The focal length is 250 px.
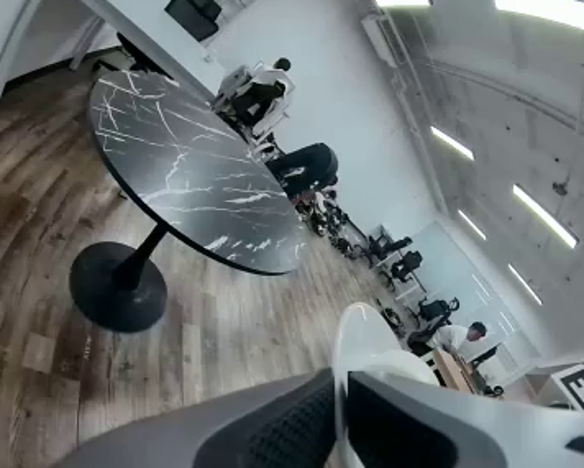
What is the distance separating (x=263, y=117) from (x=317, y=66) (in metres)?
2.082

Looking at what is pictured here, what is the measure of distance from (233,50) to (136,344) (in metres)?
4.595

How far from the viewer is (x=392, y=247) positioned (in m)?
5.171

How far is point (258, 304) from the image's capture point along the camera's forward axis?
164.9 centimetres

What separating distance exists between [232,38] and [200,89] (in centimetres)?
378.7

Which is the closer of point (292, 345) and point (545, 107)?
point (292, 345)

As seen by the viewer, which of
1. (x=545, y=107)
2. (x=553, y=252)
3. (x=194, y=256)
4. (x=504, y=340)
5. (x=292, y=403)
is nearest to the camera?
(x=292, y=403)

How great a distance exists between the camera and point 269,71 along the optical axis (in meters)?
2.780

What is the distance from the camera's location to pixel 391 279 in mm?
5843

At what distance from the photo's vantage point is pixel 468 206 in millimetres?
6058

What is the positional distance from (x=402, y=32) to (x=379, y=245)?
443.1 cm

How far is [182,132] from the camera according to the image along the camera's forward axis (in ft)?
2.245

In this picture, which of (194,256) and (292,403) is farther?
(194,256)

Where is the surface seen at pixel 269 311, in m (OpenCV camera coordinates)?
(-0.164, 0.535, 1.694)

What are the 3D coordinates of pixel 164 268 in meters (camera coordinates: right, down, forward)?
(-0.664, 0.170, 1.249)

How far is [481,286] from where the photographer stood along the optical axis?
17.503ft

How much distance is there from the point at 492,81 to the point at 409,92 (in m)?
1.998

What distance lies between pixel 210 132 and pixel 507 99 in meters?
4.212

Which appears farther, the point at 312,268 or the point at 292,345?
the point at 312,268

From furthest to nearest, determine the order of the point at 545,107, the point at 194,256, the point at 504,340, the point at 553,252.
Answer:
the point at 504,340 > the point at 553,252 > the point at 545,107 > the point at 194,256

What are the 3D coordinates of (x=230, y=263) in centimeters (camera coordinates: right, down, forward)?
(-12.5, 5.9, 50.3)

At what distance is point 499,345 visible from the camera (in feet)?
14.802

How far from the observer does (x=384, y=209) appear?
20.958ft
